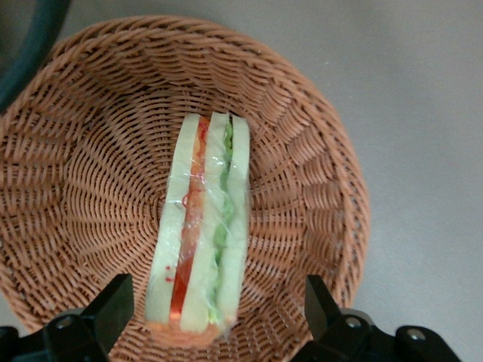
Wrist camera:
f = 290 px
Operator: If the wicker basket located at 89,132 were pushed a little toward the left edge of the frame, would it get farther from the centre?
Robot: yes
Operator: Moving sideways, through which edge could the wicker basket located at 89,132 leave the frame after the shorter trip: left or right?
Robot: left
